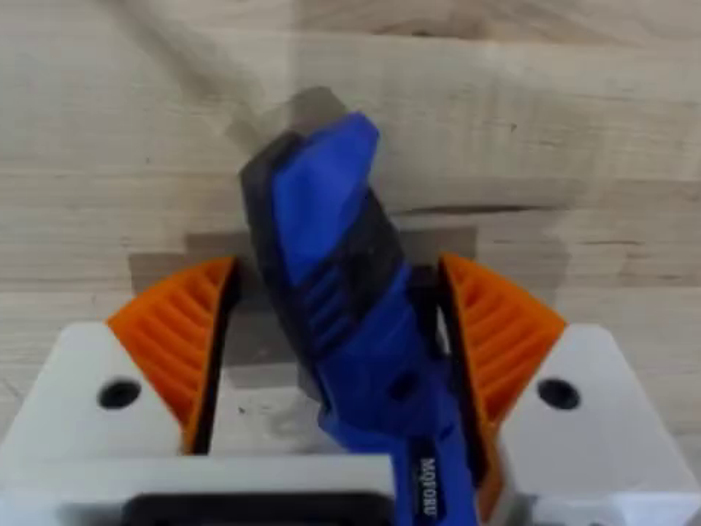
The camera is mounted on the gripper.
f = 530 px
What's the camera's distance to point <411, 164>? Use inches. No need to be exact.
7 inches
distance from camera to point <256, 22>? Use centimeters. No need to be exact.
16 centimeters
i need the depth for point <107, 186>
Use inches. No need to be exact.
7 inches
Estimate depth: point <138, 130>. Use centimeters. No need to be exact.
17 centimeters
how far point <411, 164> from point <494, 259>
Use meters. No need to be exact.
0.05 meters
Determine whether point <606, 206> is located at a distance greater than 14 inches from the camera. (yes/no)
no
